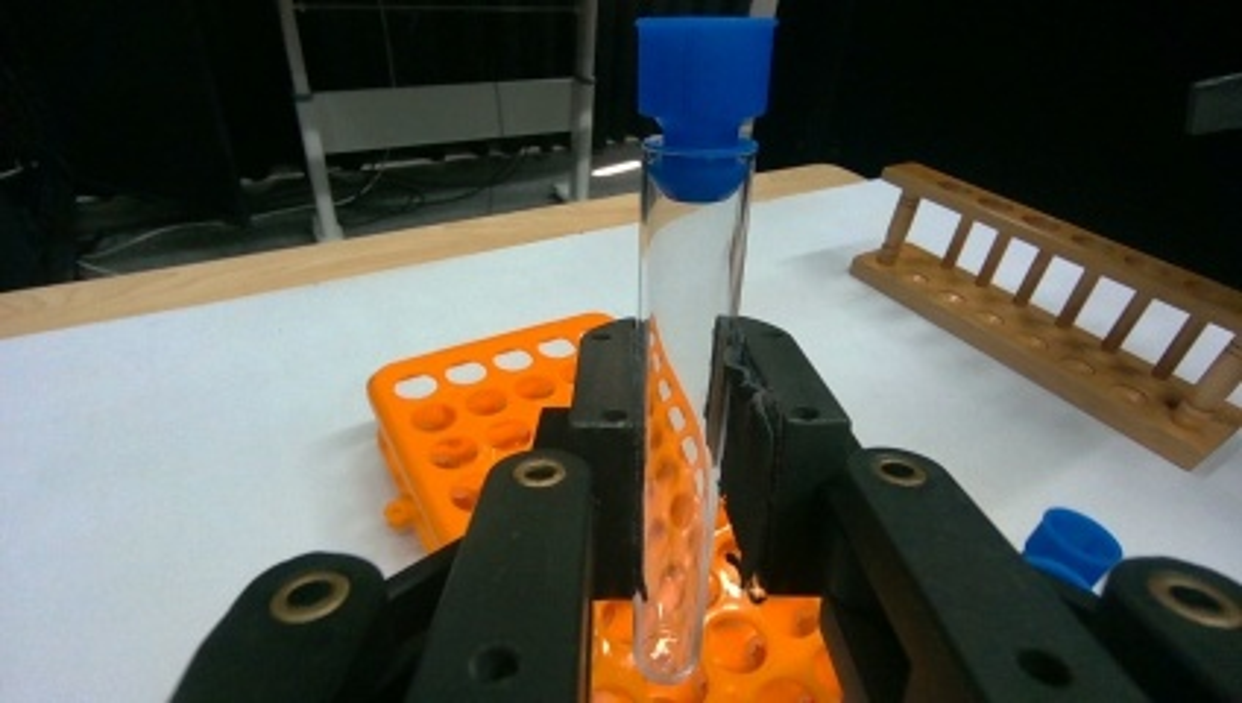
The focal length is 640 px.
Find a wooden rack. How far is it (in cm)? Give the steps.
Pixel: (1176, 417)
Opposite edges: (1028, 375), (1091, 233)
Apparent size = √((1091 − 1028)² + (375 − 233)²) = 155 px
Actual size ≈ 9.0 cm
Distance = focal length × actual size ÷ apparent size = 640 × 9.0 ÷ 155 = 37.2 cm
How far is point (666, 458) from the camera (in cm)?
8.7
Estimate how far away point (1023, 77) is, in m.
1.051
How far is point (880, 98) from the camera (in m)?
1.330
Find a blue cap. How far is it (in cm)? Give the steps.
Pixel: (704, 54)
Opposite edges: (640, 109), (763, 109)
Apparent size = 763 − 640 = 123 px
Actual size ≈ 1.3 cm
Distance = focal length × actual size ÷ apparent size = 640 × 1.3 ÷ 123 = 6.8 cm
